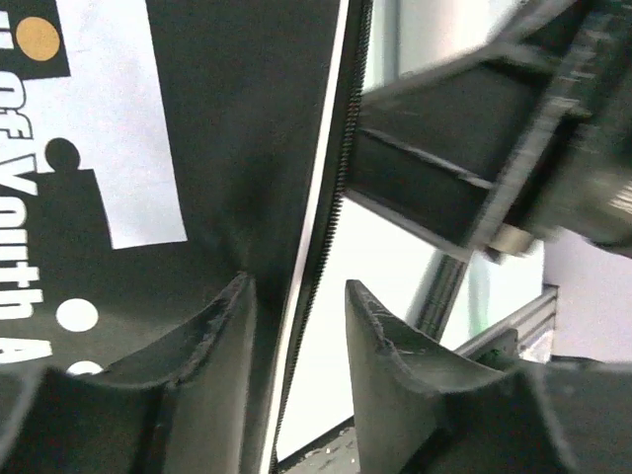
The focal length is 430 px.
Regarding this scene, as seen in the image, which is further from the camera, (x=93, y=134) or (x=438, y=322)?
(x=438, y=322)

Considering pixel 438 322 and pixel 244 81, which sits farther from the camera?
pixel 438 322

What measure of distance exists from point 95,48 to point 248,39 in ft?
0.150

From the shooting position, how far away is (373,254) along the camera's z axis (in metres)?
0.347

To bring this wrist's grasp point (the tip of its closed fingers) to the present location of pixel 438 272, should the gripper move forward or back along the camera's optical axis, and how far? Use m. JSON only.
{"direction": "forward", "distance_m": 0.279}

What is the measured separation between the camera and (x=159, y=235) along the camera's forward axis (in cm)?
13.8

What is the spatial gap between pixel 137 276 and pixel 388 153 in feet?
0.302

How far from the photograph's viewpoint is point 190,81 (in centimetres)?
13.3

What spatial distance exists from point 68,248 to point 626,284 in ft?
2.606

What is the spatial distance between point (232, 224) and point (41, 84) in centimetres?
6.9

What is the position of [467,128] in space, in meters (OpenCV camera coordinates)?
(0.048, -0.034, 0.136)

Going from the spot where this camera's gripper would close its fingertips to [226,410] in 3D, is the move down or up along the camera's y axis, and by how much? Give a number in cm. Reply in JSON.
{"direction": "down", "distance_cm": 1.9}

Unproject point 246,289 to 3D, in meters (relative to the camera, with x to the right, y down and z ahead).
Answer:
(-0.021, 0.016, 0.129)

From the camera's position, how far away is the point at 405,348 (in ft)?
0.284

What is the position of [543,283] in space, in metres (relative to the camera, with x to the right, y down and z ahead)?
(0.401, 0.083, 0.755)

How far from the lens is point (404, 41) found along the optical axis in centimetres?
33.5

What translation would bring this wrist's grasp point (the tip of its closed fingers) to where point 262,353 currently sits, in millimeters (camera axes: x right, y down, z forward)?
(-13, 23, 1)

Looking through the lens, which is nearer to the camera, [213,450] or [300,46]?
[213,450]

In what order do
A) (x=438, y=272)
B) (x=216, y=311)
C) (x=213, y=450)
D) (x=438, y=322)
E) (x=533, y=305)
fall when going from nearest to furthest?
1. (x=213, y=450)
2. (x=216, y=311)
3. (x=438, y=322)
4. (x=438, y=272)
5. (x=533, y=305)

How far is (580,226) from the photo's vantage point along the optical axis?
15.5 centimetres

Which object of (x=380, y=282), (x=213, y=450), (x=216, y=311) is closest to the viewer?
(x=213, y=450)

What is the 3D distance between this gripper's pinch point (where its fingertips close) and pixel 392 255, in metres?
0.230

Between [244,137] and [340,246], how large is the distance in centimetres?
18.3

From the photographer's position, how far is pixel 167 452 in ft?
0.188

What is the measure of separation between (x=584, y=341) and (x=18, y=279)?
2.737 feet

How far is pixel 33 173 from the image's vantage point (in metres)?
0.120

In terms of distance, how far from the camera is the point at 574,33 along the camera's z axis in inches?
4.82
